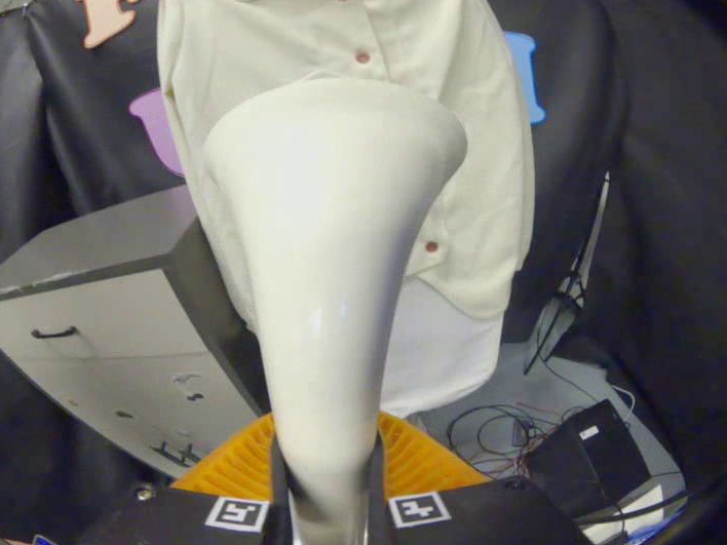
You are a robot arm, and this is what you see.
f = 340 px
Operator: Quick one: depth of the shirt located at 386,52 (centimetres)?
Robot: 28.4 centimetres
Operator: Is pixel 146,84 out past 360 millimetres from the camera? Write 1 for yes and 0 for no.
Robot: 1
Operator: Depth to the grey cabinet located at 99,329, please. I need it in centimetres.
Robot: 35.5 centimetres
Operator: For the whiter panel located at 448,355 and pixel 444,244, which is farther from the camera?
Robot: the whiter panel located at 448,355
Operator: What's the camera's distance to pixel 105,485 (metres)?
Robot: 0.566 metres
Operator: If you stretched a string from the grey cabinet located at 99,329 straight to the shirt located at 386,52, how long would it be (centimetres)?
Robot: 53.8 centimetres
